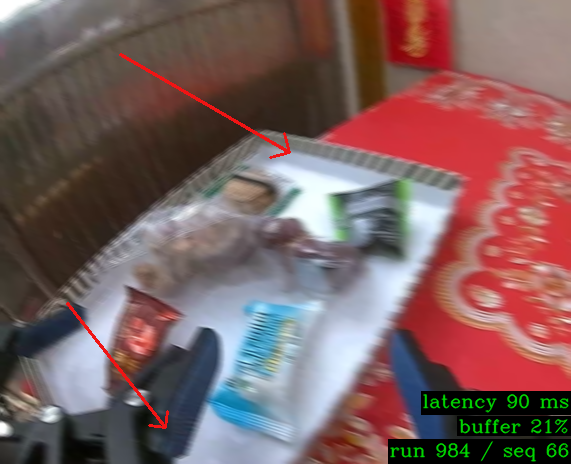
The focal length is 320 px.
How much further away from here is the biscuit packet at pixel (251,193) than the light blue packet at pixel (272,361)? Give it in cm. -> 11.9
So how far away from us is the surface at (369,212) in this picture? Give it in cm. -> 22.1
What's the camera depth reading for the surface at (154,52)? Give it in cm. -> 38.9
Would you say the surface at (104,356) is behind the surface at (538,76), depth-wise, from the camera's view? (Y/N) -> N
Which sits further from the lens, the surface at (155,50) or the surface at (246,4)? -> surface at (246,4)
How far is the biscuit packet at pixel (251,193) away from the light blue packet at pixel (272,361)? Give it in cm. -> 15.9
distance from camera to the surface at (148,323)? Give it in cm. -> 18.5
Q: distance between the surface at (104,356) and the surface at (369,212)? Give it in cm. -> 22.7
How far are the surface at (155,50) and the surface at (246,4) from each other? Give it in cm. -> 18.3
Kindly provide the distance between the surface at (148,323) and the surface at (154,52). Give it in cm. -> 39.1
